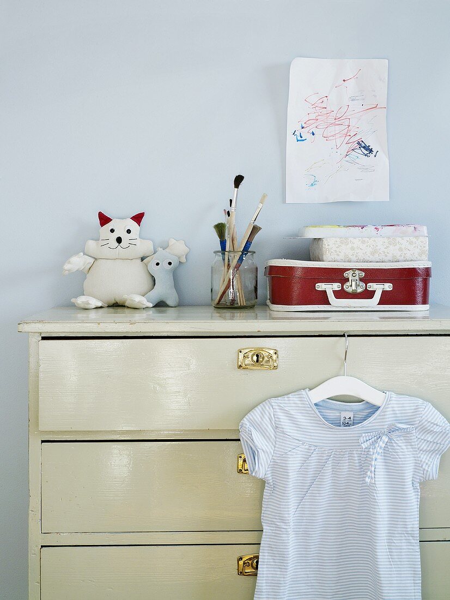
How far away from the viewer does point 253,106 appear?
1545mm

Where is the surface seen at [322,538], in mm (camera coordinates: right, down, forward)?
(207, 505, 1132)

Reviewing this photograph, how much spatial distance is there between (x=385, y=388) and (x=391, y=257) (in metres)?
0.35

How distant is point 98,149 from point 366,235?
0.79 meters

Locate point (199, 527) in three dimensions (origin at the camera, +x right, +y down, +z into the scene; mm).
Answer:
(-54, 487, 1146)

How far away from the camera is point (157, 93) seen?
5.01 ft

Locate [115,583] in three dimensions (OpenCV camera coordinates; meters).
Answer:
(-0.23, 0.60, 1.14)

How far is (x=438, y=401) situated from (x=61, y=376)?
0.81 m

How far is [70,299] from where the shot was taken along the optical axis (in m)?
1.55

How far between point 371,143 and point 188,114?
54cm

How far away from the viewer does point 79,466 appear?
3.73 ft

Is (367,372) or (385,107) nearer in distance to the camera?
(367,372)

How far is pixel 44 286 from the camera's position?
5.08 feet

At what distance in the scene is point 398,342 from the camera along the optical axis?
1.16 metres

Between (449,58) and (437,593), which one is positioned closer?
(437,593)

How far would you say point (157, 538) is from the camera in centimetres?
114

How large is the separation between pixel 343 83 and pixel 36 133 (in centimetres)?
89

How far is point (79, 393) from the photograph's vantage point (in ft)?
3.68

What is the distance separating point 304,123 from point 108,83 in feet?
1.88

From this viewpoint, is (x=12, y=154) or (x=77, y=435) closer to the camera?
(x=77, y=435)

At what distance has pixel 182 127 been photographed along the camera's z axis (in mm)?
1535
